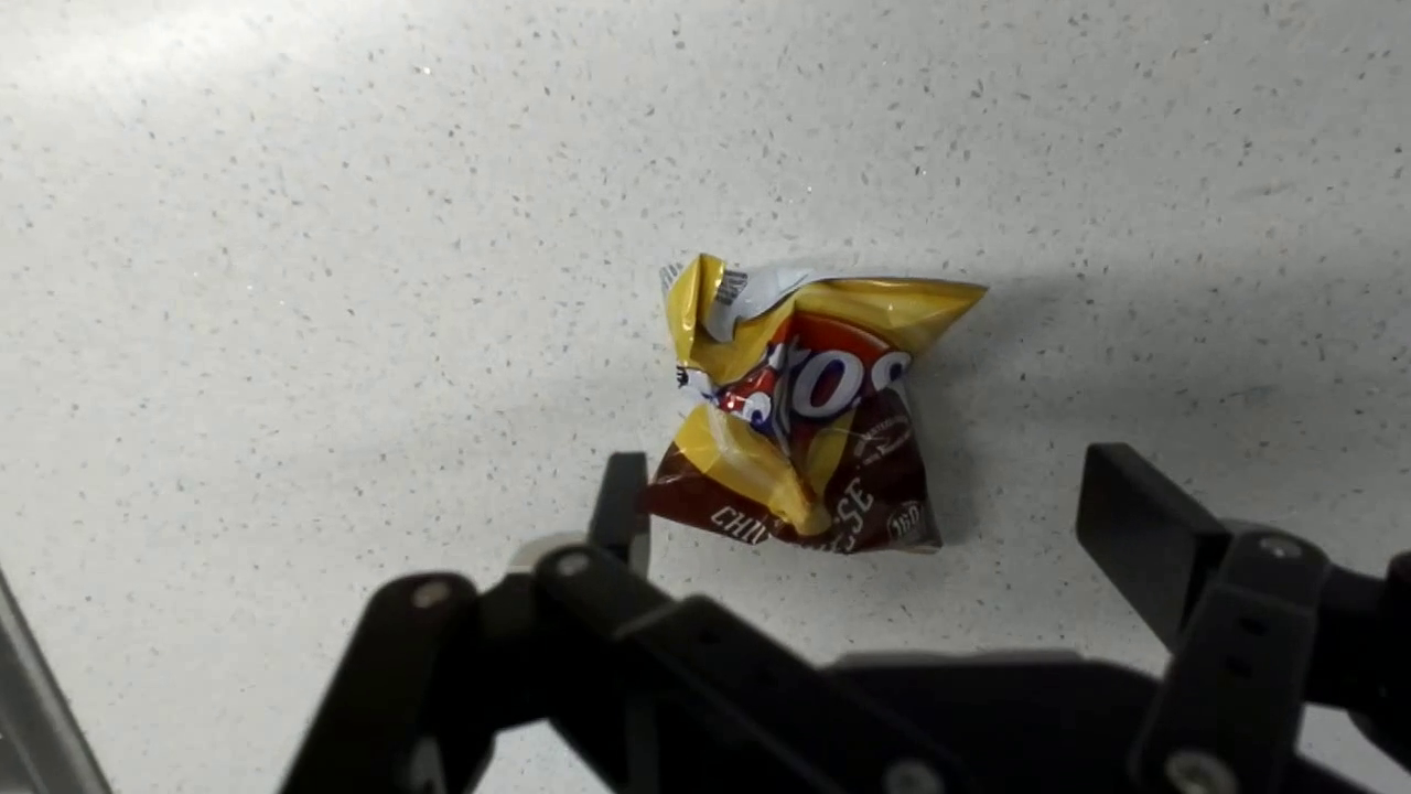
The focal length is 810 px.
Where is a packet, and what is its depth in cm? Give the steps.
Position in the image: (799, 419)
Edges: (799, 543), (827, 278)
Size in the image = sqrt((827 - 799)^2 + (543 - 278)^2) = 266 px
True size ≈ 8.4 cm
Distance from the camera = focal length * true size / size in the image = 810 * 8.4 / 266 = 25.6 cm
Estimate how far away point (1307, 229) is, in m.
0.258
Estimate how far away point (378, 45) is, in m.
0.270
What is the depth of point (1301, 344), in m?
0.268
